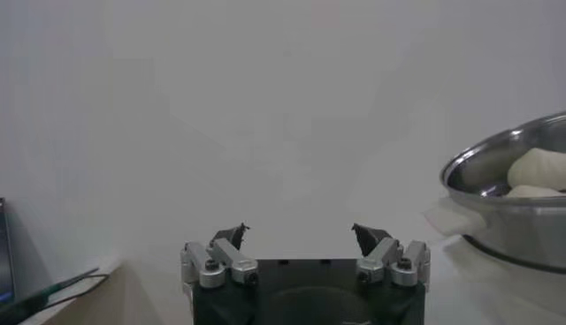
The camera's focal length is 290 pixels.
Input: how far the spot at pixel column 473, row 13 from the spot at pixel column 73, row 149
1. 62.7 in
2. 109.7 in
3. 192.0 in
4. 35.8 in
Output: 4
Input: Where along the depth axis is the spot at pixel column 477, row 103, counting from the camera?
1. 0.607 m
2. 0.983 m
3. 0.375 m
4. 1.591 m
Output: 1
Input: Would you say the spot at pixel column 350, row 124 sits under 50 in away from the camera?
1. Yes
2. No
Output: 1
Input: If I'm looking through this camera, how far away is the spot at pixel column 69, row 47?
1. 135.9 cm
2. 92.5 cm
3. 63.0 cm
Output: 3
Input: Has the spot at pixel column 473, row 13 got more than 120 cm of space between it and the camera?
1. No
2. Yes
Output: 1
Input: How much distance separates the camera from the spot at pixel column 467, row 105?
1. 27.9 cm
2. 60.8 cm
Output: 2
